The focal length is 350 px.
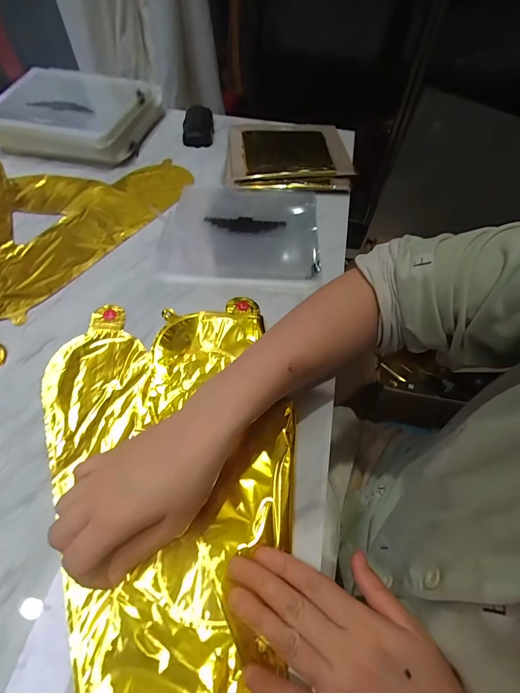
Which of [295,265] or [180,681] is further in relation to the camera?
[295,265]

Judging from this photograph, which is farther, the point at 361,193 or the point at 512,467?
the point at 361,193

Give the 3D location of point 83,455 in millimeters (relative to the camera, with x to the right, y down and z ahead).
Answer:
(-156, 97, 310)

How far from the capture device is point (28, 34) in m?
0.75

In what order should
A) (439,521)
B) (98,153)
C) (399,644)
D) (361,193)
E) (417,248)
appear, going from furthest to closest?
(361,193), (98,153), (417,248), (439,521), (399,644)

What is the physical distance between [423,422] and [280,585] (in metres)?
0.50

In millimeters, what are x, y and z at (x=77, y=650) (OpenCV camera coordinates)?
(-126, 210, 241)

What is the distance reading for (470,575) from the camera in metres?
0.23

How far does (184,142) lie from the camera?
24.08 inches

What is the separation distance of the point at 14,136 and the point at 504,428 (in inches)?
28.54

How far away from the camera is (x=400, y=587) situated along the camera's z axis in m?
0.29

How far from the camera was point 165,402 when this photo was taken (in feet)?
1.12

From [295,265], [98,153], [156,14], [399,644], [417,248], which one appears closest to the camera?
[399,644]

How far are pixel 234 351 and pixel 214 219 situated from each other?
229 mm

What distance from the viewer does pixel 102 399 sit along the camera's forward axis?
1.130 feet

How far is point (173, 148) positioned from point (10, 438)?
1.707 feet

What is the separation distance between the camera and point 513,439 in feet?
0.77

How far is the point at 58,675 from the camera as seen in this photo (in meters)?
0.23

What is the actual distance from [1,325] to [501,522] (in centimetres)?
49.1

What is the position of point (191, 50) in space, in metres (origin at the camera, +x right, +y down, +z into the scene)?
(-0.156, -0.678, 0.801)

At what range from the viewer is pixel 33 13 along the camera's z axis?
0.71m

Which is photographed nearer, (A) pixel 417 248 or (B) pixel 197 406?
(B) pixel 197 406

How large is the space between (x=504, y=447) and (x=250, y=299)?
0.929 ft
